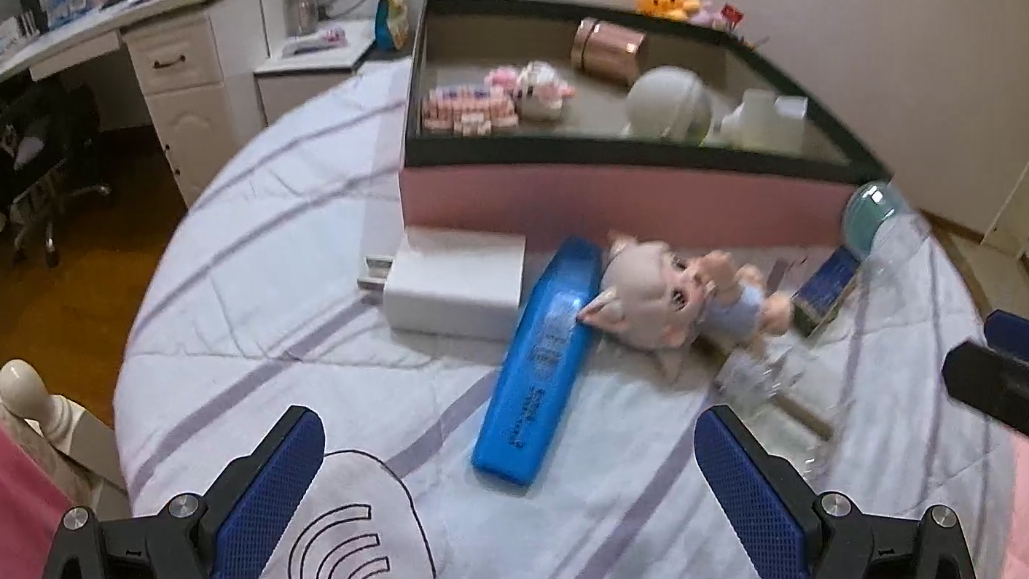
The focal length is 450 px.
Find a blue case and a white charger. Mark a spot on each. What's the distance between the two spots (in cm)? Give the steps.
Blue case: at (541, 362), depth: about 15.0 cm
White charger: at (453, 282), depth: about 16.1 cm
Offset across the image: about 4.1 cm
Depth offset = 16.1 - 15.0 = 1.1 cm
Distance = sqrt(offset across the image^2 + depth offset^2) = sqrt(4.1^2 + 1.1^2) = 4.2 cm
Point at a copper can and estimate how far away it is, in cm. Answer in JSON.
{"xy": [607, 47], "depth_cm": 30.9}
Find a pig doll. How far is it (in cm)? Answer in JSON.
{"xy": [669, 297], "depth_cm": 15.2}
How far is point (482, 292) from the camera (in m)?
0.159
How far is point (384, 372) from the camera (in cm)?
15.4
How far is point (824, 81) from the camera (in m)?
1.260
